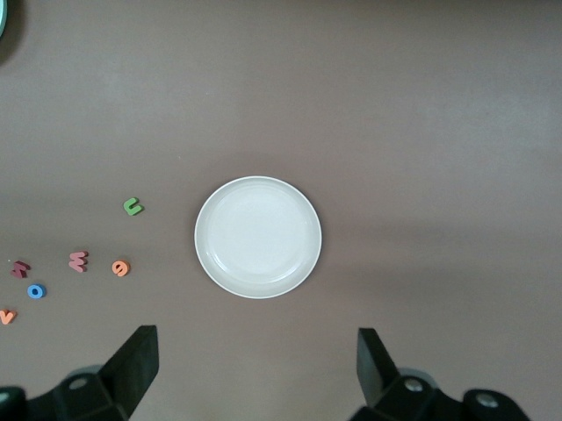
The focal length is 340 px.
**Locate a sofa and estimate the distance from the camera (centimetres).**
I can't answer that: there isn't a sofa in the photo.

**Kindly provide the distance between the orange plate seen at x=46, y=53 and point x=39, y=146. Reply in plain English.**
I can't tell, because I don't see any orange plate.

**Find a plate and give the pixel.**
x=258, y=237

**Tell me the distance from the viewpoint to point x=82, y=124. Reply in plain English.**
The range from the camera to point x=82, y=124 is 52.4 cm.

